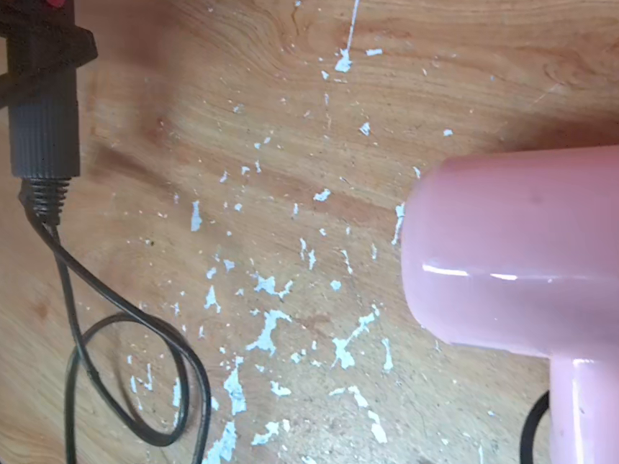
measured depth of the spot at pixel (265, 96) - 32.4 cm
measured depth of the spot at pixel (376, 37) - 27.8 cm
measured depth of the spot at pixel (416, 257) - 17.6 cm
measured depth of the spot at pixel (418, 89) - 25.9 cm
